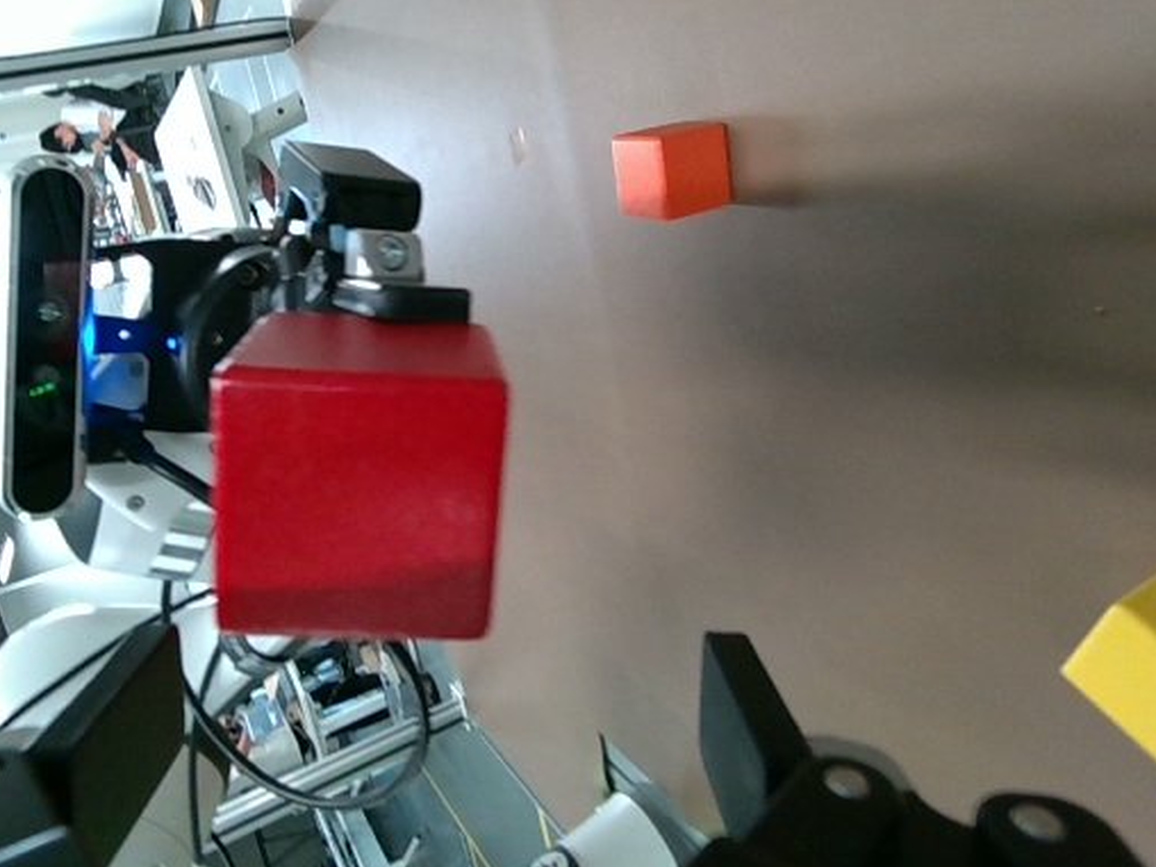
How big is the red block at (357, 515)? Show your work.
True span ~ 7.3 cm
Endpoints: (355, 636), (361, 318)
Apparent span = sqrt((361 - 355)**2 + (636 - 318)**2) = 318 px
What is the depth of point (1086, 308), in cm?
35.7
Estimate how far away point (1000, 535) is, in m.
0.425
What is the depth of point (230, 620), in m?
0.180
